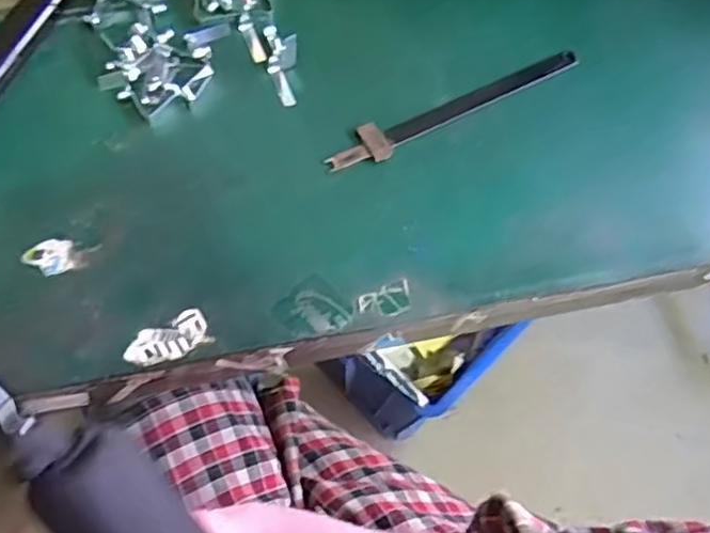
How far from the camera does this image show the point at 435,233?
37.8 centimetres

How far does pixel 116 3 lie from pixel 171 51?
60 millimetres

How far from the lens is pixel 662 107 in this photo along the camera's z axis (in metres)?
0.432

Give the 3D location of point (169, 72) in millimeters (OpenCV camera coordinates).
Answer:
(-111, -115, 388)

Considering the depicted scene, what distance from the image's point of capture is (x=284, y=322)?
1.129 ft

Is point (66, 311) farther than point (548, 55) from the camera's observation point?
No

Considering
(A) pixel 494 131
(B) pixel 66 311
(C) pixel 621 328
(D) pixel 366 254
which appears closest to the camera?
(B) pixel 66 311

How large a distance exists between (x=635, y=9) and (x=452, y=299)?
0.246m

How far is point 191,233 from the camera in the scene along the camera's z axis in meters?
0.359

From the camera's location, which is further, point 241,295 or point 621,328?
point 621,328

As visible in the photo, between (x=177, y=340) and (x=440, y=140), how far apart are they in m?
0.193

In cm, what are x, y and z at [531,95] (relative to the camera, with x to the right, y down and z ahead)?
(10.8, -10.5, 42.1)

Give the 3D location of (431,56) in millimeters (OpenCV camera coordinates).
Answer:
(48, -133, 427)

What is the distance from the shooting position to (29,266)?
1.121ft

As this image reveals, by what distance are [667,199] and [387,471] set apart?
0.260 m

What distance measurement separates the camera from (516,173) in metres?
0.401

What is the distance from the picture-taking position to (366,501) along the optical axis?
0.434 m

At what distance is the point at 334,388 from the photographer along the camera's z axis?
40.06 inches

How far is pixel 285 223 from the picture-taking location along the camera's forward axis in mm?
368

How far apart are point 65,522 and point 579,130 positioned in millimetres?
352

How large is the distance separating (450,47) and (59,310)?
28.6 cm

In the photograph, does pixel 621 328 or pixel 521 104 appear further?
pixel 621 328

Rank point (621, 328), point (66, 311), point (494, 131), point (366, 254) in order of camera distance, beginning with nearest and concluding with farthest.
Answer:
point (66, 311)
point (366, 254)
point (494, 131)
point (621, 328)
